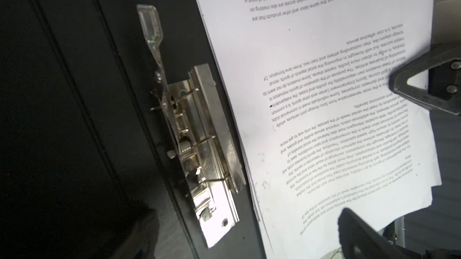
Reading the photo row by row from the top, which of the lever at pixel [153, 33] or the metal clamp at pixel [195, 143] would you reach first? the lever
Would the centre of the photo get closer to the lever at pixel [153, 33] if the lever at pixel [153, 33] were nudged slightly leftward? no
